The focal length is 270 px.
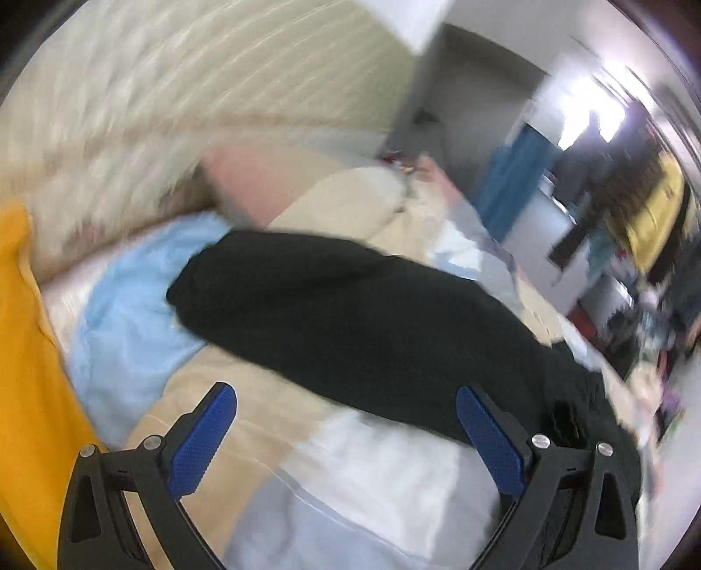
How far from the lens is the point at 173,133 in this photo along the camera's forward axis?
0.842ft

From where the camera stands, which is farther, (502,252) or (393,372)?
(502,252)

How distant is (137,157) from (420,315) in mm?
403

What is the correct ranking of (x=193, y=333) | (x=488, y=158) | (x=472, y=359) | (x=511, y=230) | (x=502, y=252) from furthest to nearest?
(x=511, y=230), (x=488, y=158), (x=502, y=252), (x=472, y=359), (x=193, y=333)

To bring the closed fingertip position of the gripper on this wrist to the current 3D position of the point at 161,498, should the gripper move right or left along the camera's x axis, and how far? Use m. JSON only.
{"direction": "left", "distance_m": 0.045}

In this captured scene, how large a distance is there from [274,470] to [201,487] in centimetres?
5.9

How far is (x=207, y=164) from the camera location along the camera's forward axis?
31.8 centimetres

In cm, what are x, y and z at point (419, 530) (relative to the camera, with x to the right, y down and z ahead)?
(6.4, 19.6, 16.9)

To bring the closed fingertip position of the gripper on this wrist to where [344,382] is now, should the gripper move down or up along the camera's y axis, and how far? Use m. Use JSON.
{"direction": "down", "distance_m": 0.035}

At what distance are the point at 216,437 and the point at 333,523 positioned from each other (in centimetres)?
14.0

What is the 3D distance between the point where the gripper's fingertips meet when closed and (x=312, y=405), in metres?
0.11

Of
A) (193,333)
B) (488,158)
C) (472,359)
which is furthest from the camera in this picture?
(488,158)

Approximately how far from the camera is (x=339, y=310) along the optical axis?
0.843 ft

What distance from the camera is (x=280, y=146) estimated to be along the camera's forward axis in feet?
1.33

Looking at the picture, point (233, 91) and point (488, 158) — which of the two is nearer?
point (233, 91)

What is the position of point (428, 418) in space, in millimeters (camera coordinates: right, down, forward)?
(80, 111, 240)

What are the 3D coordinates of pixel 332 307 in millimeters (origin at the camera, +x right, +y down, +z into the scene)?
(-14, 1, 258)

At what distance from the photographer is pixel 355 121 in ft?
2.02

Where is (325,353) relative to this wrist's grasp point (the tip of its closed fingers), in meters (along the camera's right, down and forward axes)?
(-0.019, 0.009, 0.112)

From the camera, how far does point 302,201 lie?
1.136 ft

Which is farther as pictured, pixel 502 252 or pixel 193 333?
pixel 502 252

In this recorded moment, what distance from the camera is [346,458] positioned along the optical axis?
0.20m

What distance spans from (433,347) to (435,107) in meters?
1.34

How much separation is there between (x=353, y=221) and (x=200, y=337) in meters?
0.24

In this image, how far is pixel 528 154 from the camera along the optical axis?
1.42m

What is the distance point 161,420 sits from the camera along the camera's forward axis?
0.16 meters

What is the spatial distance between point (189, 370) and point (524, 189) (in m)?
2.23
